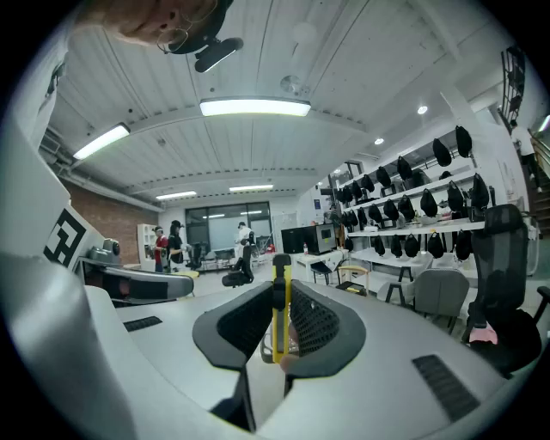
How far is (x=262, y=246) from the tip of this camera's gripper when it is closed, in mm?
5201

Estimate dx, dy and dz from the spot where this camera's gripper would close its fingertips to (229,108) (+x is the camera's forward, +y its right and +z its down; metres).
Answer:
(0.962, -0.514, -1.206)

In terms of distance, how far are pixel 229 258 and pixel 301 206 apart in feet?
11.835

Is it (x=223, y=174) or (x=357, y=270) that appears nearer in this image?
(x=357, y=270)

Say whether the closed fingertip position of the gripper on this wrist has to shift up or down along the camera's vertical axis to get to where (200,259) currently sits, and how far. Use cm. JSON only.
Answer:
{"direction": "down", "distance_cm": 142.4}

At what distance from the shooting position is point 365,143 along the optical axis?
2.006 metres

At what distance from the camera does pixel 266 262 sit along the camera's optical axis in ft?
15.368

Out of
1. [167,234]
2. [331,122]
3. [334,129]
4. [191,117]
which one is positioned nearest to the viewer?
[191,117]

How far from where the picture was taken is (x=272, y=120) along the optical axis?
1723 mm

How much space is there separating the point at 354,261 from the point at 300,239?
4.431ft

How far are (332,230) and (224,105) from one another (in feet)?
7.274

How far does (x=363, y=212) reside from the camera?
64.78 inches

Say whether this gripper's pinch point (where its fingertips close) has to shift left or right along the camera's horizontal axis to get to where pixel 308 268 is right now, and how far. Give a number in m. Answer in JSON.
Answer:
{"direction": "right", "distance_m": 0.421}

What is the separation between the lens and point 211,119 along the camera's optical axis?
56.26 inches

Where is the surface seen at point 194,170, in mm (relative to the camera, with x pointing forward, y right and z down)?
(2724, -2068, -1169)

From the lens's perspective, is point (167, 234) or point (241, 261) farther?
point (167, 234)

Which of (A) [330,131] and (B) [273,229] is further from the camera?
(B) [273,229]

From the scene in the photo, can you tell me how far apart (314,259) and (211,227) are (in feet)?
14.389

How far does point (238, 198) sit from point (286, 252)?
357.2cm

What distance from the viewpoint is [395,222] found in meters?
1.350

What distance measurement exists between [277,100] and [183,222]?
5.195 m

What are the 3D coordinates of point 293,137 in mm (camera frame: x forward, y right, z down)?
(2172, 259, -1516)

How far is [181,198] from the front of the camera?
429.1 centimetres

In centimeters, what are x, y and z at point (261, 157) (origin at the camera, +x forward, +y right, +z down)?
(272.7, -39.9, -136.2)

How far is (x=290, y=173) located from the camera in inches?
136.94

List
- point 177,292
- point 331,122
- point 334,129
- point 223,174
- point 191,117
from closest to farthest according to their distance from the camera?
1. point 177,292
2. point 191,117
3. point 331,122
4. point 334,129
5. point 223,174

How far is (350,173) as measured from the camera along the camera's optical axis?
6.933 metres
